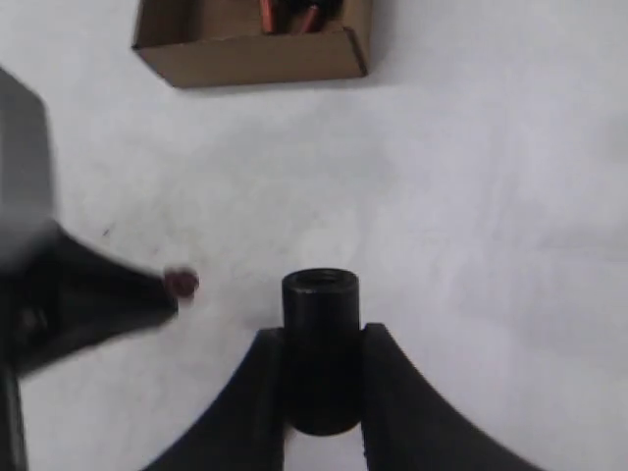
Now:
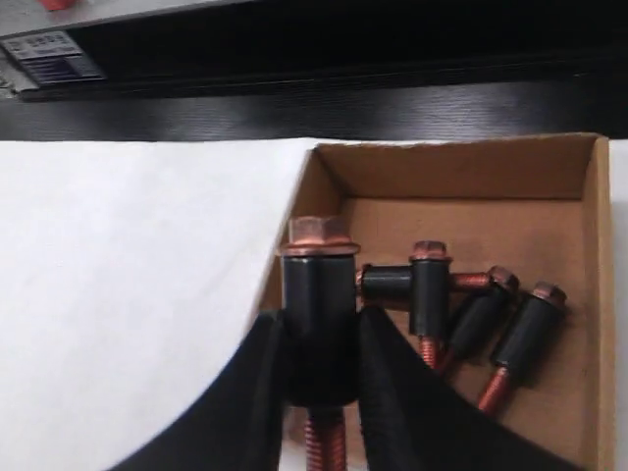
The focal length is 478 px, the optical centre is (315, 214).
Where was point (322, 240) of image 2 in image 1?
out of view
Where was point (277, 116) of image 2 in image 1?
out of view
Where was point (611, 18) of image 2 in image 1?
out of view
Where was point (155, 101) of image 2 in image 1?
out of view
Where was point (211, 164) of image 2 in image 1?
out of view
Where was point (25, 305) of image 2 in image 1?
out of view
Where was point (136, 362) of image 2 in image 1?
[59, 90]
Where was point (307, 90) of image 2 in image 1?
out of view
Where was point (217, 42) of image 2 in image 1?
out of view
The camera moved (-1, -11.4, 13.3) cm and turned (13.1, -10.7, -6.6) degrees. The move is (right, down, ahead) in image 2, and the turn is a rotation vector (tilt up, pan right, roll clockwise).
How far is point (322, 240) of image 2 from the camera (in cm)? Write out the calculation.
In image 1: out of view, so can't triangulate
Depth by eye ≈ 11.2 cm
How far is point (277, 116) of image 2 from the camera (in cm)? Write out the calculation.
In image 1: out of view, so can't triangulate
Depth by eye ≈ 39.2 cm
